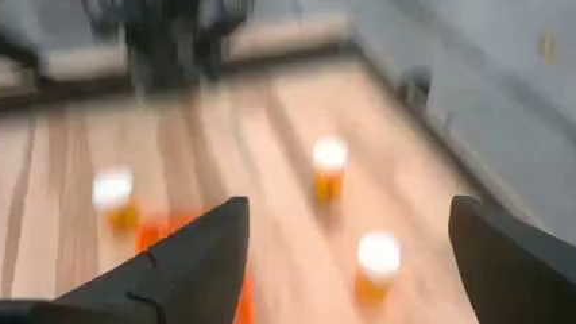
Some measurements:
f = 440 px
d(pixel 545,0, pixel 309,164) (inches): 132.0
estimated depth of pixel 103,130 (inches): 27.2
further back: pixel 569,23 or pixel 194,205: pixel 569,23
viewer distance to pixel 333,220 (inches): 22.4
